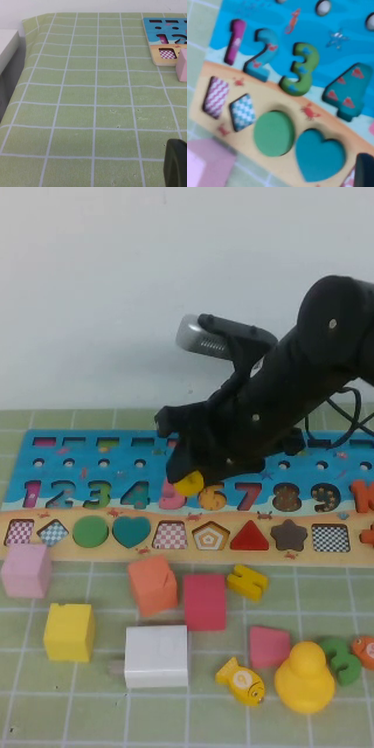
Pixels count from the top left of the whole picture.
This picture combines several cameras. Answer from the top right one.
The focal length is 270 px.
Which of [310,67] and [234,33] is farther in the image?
[234,33]

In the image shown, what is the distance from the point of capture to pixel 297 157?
192 millimetres

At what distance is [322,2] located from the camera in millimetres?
188

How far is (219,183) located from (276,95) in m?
0.095

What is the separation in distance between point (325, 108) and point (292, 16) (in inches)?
2.79

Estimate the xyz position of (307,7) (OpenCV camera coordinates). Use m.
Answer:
(0.019, -0.060, 0.194)

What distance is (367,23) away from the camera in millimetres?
172

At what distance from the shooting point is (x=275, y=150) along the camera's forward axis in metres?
0.200

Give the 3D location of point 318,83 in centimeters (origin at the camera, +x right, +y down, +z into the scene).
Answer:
(2.6, -0.7, 18.9)

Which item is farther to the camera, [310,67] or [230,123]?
[230,123]

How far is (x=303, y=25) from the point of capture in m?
0.195

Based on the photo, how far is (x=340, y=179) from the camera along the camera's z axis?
18.1 cm

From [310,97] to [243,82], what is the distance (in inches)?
2.44

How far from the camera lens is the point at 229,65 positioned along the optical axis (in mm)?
232

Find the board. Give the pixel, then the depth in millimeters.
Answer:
(289, 108), 201 millimeters

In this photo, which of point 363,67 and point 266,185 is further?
point 266,185

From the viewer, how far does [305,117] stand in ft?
0.638
